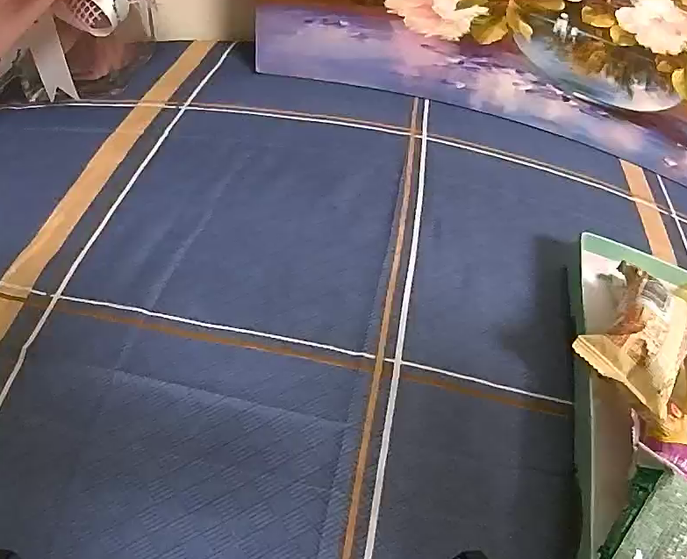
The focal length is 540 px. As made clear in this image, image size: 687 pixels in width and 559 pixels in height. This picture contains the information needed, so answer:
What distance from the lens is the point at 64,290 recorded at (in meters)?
0.295

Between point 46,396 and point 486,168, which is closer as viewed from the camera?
point 46,396

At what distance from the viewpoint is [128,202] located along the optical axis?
35.2 cm

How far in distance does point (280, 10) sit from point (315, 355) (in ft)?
1.112

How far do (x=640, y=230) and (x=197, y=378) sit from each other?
14.23 inches

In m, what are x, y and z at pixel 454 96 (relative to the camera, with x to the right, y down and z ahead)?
(0.107, -0.172, 0.476)

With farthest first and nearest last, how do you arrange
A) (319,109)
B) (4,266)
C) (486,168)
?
(319,109) > (486,168) > (4,266)

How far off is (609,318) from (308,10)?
13.80 inches

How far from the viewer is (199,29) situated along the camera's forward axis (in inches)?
21.30

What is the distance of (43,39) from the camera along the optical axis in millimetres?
369

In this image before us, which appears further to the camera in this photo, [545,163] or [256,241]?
[545,163]

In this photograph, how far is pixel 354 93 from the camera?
18.75 inches

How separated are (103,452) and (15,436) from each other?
0.052 meters

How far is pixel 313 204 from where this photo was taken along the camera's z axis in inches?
14.24

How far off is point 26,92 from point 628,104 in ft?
1.869

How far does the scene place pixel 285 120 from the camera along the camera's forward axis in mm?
433

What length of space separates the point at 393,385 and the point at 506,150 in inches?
10.36

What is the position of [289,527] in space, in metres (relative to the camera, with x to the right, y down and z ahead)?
(-0.021, 0.108, 0.216)

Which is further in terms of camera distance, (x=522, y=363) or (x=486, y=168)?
(x=486, y=168)

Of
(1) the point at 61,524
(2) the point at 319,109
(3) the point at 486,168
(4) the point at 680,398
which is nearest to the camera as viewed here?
(1) the point at 61,524

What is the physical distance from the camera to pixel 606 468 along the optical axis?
0.825 feet

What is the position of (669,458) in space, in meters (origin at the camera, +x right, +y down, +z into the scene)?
(0.168, 0.075, 0.224)

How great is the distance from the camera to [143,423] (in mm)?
242
